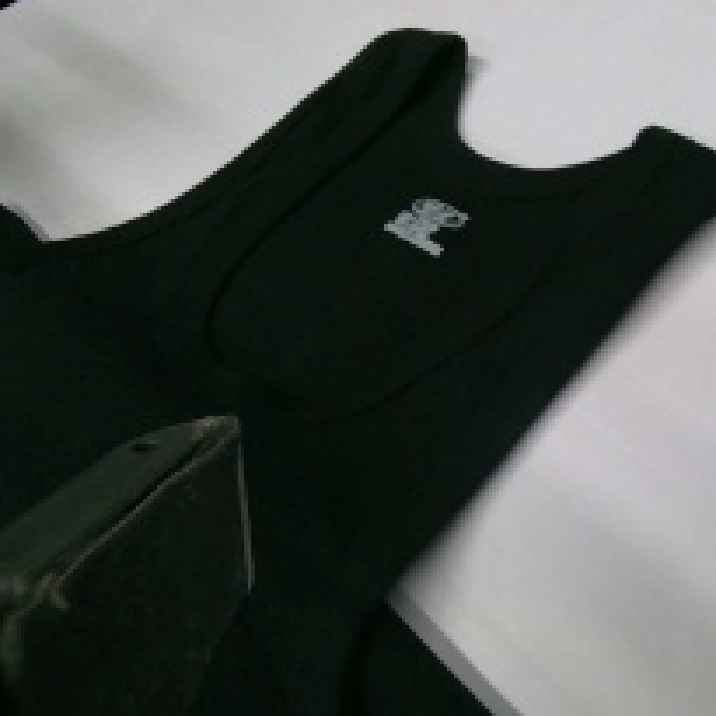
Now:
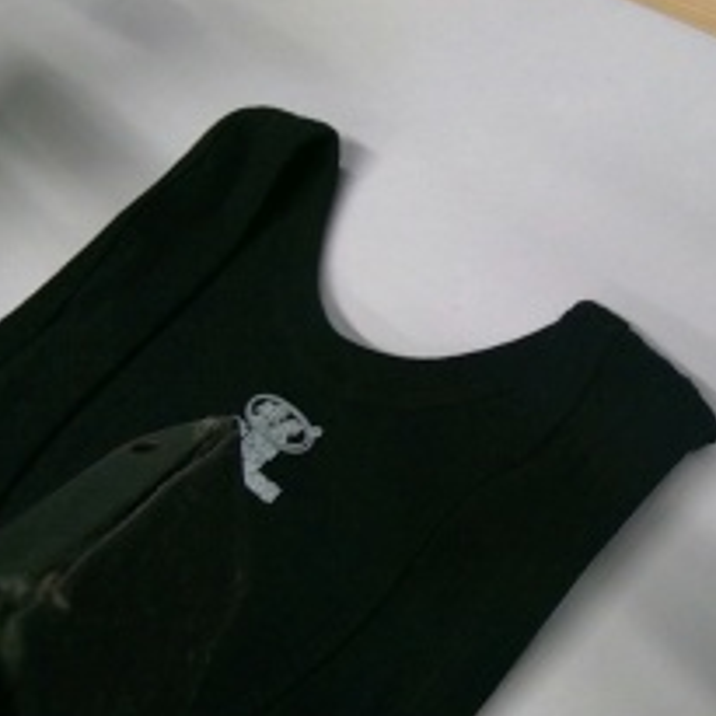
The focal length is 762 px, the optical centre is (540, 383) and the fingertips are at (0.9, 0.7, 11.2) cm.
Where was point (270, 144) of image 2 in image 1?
[414, 52]
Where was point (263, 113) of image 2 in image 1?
[407, 33]
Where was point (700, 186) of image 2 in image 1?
out of view
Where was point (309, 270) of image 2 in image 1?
[449, 126]
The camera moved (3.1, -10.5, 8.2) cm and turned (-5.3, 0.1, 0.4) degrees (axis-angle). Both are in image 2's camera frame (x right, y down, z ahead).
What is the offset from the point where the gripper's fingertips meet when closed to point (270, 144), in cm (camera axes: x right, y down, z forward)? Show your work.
Same point in image 1: (414, 52)
Lens distortion: small
Without the rotation = (414, 52) rotated by (5.3, -0.1, -0.4) degrees = (404, -35)
Shift in y = -35 − 144 = -179 px
Pixels from centre = -35 − 383 = -418 px
Depth = (focal length × move down − pixels from centre × move ahead) / shift = (762 × (-10.5) − (-418) × 8.2) / (-179) = (-8001 − (-3427.6)) / (-179) = -4573.4 / (-179) = 25.5 cm
Right of the camera = (x − centre x) × depth / focal length = (270 − 540) × 25.5 / 762 = -9.0 cm
Down from the camera = (y − centre y) × depth / focal length = (144 − 383) × 25.5 / 762 = -8.0 cm
From the fingertips = (right, down, depth) − fingertips = (-9.0, -8.0, 25.5) − (0.9, 0.7, 11.2) = (-9.9, -8.7, 14.3) cm
Is that point where the fingertips would close? no
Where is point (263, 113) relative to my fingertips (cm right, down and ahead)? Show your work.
Same point in image 1: (407, 33)
Lens distortion: small
Without the rotation = (407, 33) rotated by (5.3, -0.1, -0.4) degrees = (396, -56)
Shift in y = -56 − 113 = -169 px
Pixels from centre = -56 − 383 = -439 px
Depth = (focal length × move down − pixels from centre × move ahead) / shift = (762 × (-10.5) − (-439) × 8.2) / (-169) = (-8001 − (-3599.8)) / (-169) = -4401.2 / (-169) = 26.0 cm
Right of the camera = (x − centre x) × depth / focal length = (263 − 540) × 26.0 / 762 = -9.5 cm
Down from the camera = (y − centre y) × depth / focal length = (113 − 383) × 26.0 / 762 = -9.2 cm
From the fingertips = (right, down, depth) − fingertips = (-9.5, -9.2, 26.0) − (0.9, 0.7, 11.2) = (-10.4, -9.9, 14.8) cm
Is that point where the fingertips would close? no
